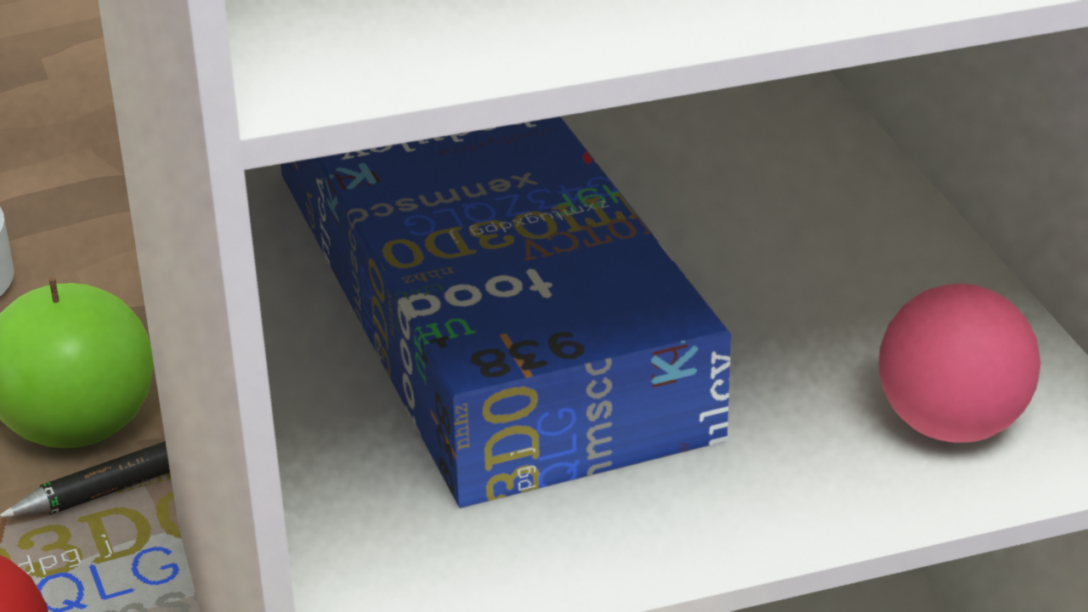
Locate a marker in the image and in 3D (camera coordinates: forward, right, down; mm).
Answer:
(94, 482), at (808, -171, 67)

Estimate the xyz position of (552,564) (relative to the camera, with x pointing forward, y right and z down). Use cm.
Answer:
(54.1, 0.2, 6.6)

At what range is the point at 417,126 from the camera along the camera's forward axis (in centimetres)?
43.2

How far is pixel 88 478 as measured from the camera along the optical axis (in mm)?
807

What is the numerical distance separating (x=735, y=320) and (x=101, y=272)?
16.03 inches

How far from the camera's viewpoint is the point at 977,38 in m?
0.46

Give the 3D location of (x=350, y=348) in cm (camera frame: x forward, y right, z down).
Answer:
(62.2, -5.7, 1.3)

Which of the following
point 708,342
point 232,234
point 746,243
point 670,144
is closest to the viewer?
point 232,234

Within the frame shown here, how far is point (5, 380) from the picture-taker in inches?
31.84

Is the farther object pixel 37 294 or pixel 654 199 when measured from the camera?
pixel 37 294

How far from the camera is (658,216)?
0.68 metres

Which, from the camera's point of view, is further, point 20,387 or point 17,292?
point 17,292

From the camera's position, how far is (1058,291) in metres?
0.62

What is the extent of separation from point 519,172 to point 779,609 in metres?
0.21

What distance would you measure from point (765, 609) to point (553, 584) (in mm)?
227

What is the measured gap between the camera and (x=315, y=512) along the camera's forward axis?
56.1cm

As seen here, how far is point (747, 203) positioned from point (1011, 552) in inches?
5.55

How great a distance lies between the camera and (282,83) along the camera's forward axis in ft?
1.45
